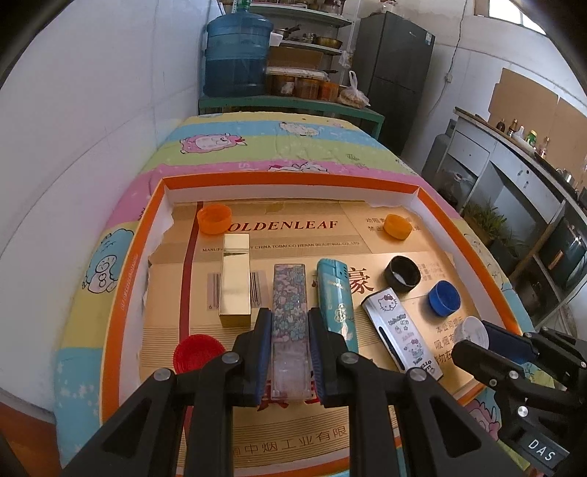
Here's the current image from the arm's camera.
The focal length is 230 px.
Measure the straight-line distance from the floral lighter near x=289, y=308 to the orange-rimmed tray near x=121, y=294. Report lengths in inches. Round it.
Straight line: 4 in.
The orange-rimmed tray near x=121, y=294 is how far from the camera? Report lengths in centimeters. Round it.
10 cm from the camera.
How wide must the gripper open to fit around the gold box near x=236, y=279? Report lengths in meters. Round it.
Somewhere near 0.02 m.
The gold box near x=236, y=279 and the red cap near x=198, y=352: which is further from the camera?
It would be the gold box.
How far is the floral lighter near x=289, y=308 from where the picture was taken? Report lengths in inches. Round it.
It's roughly 5 in from the lens.
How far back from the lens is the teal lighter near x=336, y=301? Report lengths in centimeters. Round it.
About 14 cm.
